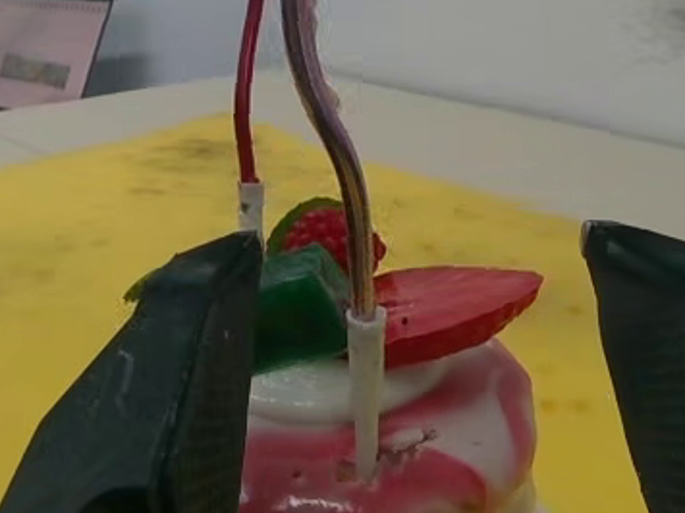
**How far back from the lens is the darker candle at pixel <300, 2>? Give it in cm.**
Approximately 8.4 cm.

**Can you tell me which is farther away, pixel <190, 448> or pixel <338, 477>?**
Pixel <338, 477>.

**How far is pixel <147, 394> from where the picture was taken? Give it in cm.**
Approximately 6.7 cm.

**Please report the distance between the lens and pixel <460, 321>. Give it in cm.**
Approximately 12.4 cm.

